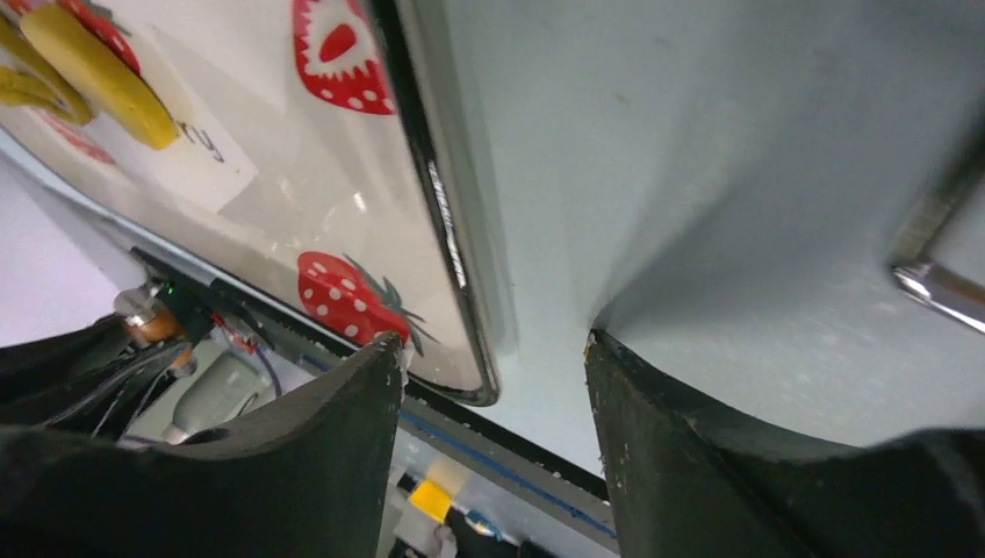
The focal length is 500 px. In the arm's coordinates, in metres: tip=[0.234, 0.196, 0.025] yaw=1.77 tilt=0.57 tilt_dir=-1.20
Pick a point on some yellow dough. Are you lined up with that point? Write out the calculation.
Yellow dough: at (70, 47)
Going straight down, the gripper lands at: (521, 300)
Offset right in the image: about -0.165 m
Offset up in the image: about 0.041 m
Image right, in the arm's axes = (cos(yaw), sin(yaw)) = (cos(1.77), sin(1.77)) = (-0.198, 0.980)
Image up, in the arm's axes = (-sin(yaw), cos(yaw)) = (-0.980, -0.198)
Move = offset right * image right + offset up * image up = -0.165 * (-0.198, 0.980) + 0.041 * (-0.980, -0.198) = (-0.008, -0.170) m
Target = tip + move = (0.234, 0.196) + (-0.008, -0.170) = (0.226, 0.026) m
Length of the move = sqrt((-0.008)^2 + (-0.170)^2) = 0.170 m
Lined up (within 0.02 m)? 0.170 >= 0.02, so no
